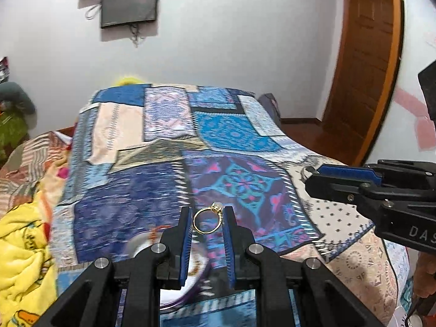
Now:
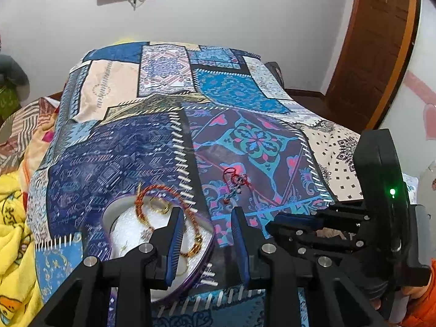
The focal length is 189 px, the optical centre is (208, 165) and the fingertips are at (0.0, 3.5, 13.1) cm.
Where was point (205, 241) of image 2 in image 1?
[203, 264]
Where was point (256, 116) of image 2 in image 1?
[246, 160]
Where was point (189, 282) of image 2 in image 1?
[190, 294]
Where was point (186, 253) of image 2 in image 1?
[189, 272]
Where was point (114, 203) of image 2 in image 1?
[134, 237]
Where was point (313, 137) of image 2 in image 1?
[296, 174]
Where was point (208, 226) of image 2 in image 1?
[205, 253]
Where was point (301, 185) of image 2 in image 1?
[283, 218]
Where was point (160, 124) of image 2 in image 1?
[166, 173]
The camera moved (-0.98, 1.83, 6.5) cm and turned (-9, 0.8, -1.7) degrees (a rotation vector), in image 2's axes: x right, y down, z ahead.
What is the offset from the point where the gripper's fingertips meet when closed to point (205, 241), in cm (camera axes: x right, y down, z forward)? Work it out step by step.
Match in image 1: (203, 264)
Lens distortion: too large to triangulate
Depth by eye: about 14.5 cm
Right of the camera: about -0.3 cm
Down from the camera: about 6.2 cm
From the fingertips = (right, down, depth) - fingertips = (-0.3, 6.2, 14.5) - (0.0, 3.5, 13.1) = (-0.3, 2.7, 1.4) cm
Would the fingertips close on that exact spot? no
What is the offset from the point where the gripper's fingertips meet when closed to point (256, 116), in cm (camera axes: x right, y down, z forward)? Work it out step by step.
Match in image 1: (246, 160)
Lens distortion: too large to triangulate
Depth by eye: about 31.9 cm
Right of the camera: about 8.4 cm
Down from the camera: about -8.7 cm
From the fingertips = (right, down, depth) - fingertips = (8.4, -8.7, 31.9) - (0.0, 3.5, 13.1) = (8.4, -12.2, 18.8) cm
Would the fingertips close on that exact spot? no
